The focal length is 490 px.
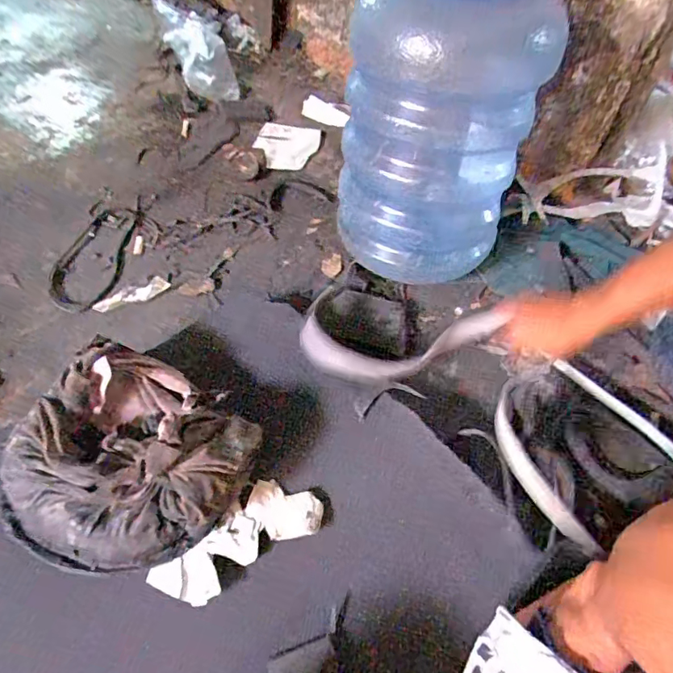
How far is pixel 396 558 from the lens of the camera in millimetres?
515

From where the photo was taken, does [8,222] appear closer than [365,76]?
No

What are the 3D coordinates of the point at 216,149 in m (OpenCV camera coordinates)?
(-0.249, -0.387, 1.021)

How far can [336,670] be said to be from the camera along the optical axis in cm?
44.5

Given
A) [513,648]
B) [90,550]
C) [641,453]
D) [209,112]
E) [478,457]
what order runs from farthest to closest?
[209,112]
[641,453]
[478,457]
[90,550]
[513,648]

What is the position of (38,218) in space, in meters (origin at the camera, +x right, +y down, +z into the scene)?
(-0.513, -0.203, 0.837)

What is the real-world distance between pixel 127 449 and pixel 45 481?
7.5cm

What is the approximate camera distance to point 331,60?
4.139 ft

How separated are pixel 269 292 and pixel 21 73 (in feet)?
3.10

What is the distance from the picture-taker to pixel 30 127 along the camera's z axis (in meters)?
1.03

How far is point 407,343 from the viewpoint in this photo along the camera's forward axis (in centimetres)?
71.0

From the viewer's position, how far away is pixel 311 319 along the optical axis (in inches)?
26.48

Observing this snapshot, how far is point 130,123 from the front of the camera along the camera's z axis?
3.497 ft

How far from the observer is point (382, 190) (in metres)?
0.67

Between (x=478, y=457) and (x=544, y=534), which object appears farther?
(x=478, y=457)

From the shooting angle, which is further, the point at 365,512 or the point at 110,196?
the point at 110,196

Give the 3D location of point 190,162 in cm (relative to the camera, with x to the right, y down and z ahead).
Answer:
(-29.9, -35.4, 100.2)

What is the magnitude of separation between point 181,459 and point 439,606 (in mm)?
295

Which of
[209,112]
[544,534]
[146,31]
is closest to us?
[544,534]

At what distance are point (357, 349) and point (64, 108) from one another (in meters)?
0.91

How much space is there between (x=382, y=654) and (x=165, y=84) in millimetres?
1234

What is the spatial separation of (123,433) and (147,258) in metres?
0.36

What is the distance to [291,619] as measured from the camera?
46.7 cm
